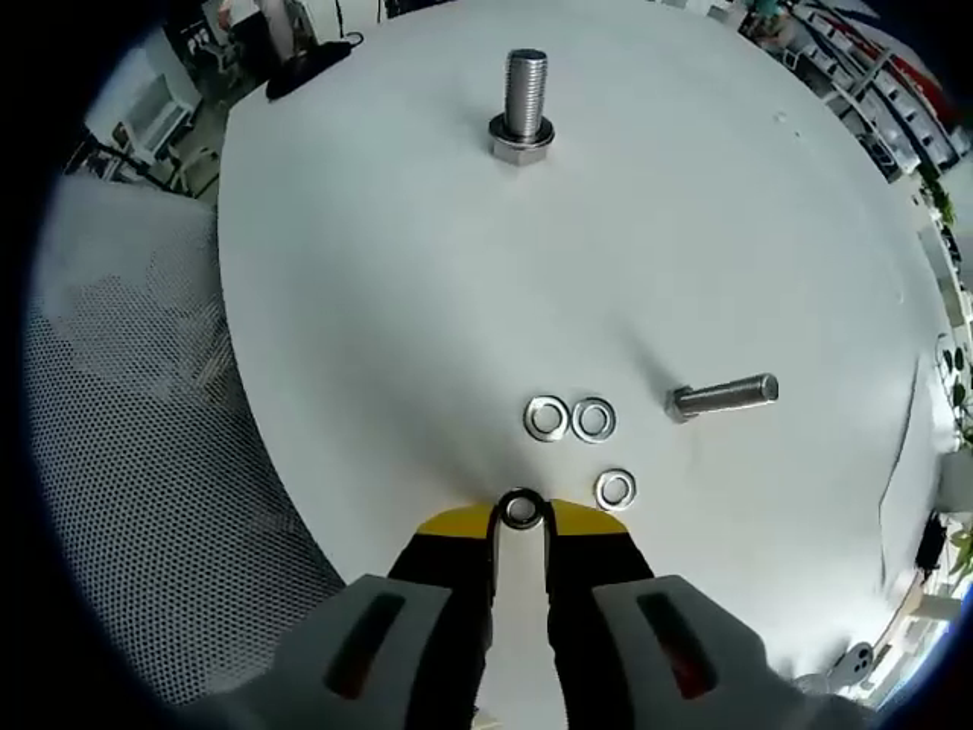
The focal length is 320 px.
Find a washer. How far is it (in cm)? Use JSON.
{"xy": [545, 402], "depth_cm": 13.2}
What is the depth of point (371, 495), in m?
0.124
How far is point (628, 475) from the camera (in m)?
0.126
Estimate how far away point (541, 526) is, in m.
0.122
